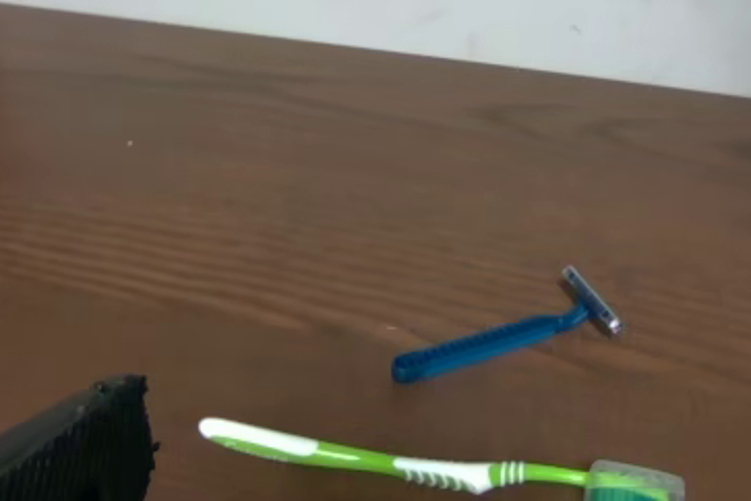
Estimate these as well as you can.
**Question:** After mirroring the image left-to-right, which would appear higher, the green toothbrush at 634,495 or the blue razor at 468,350?
**Answer:** The blue razor.

**Question:** From which side should air be blown at the green toothbrush at 634,495 to move it toward the photo's middle, left or right?
**Answer:** Right.

**Question:** Which half of the picture (right or left) would you mask so that the green toothbrush at 634,495 disappears?
**Answer:** Right.

**Question:** Turn the image a quarter turn counterclockwise. Which of the blue razor at 468,350 or the green toothbrush at 634,495 would then be further left?
**Answer:** The blue razor.

